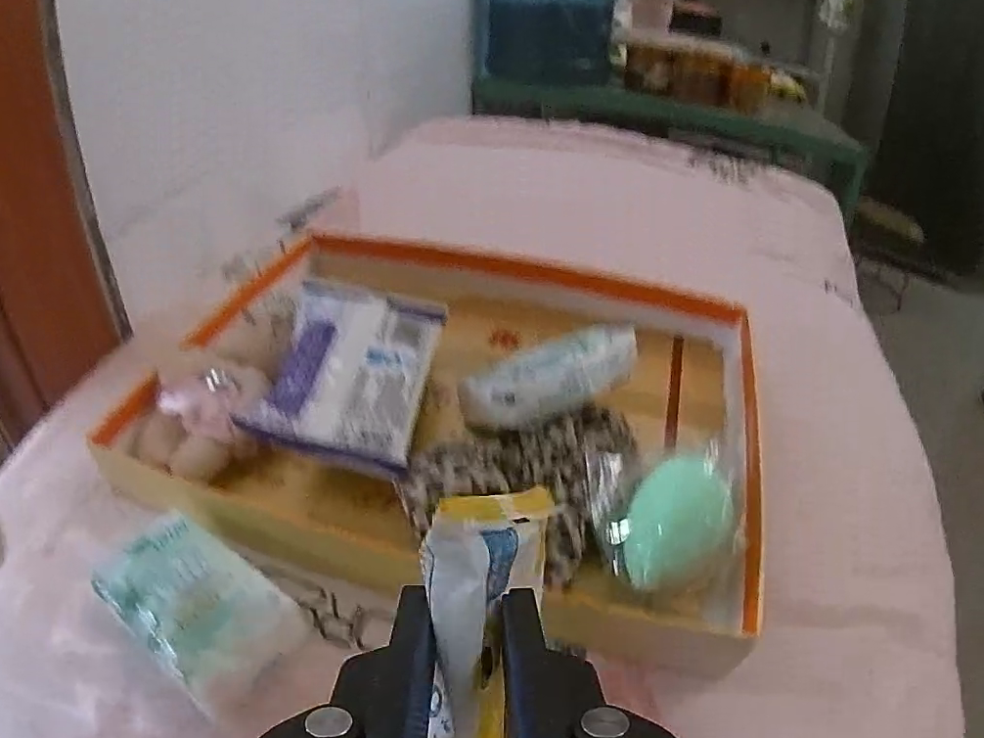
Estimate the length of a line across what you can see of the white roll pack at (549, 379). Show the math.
Actual size ≈ 8.7 cm
Edges: (463, 412), (637, 347)
Size in pixels = √((637 − 463)² + (412 − 347)²) = 186 px
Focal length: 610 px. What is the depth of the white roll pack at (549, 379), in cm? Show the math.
Distance from the camera = focal length × actual size ÷ size in pixels = 610 × 8.7 ÷ 186 = 28.5 cm
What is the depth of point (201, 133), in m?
0.396
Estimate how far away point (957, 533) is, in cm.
90.9
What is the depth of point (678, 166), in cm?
60.9
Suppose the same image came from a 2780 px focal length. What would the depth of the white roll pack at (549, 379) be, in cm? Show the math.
Distance from the camera = focal length × actual size ÷ size in pixels = 2780 × 8.7 ÷ 186 = 130.0 cm
